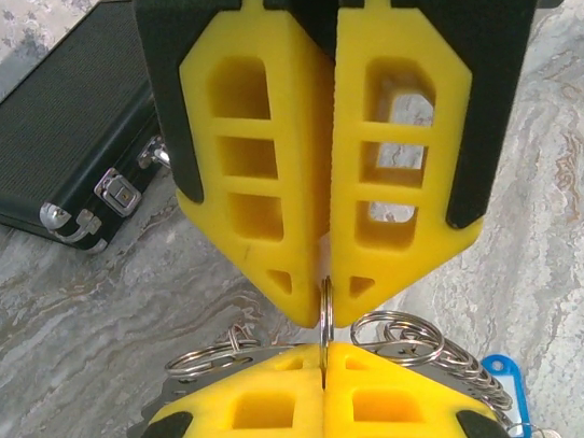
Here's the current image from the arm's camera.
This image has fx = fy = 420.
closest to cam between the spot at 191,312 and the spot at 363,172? That's the spot at 363,172.
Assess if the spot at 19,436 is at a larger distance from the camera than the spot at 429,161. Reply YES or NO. YES
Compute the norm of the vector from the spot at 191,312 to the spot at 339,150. 272 millimeters or so.
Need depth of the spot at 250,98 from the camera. Looks like 77 millimeters.
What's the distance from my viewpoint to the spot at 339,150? Roughly 68 millimeters from the viewpoint.
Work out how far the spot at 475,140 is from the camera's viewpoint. Approximately 61 millimeters.
